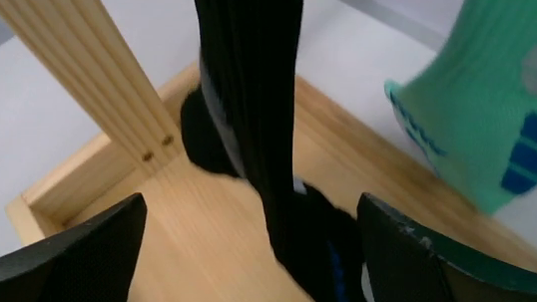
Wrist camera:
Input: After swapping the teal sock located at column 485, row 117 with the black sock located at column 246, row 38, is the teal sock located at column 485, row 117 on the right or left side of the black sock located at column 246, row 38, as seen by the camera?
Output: left
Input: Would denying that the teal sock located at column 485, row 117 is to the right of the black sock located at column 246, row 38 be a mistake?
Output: yes
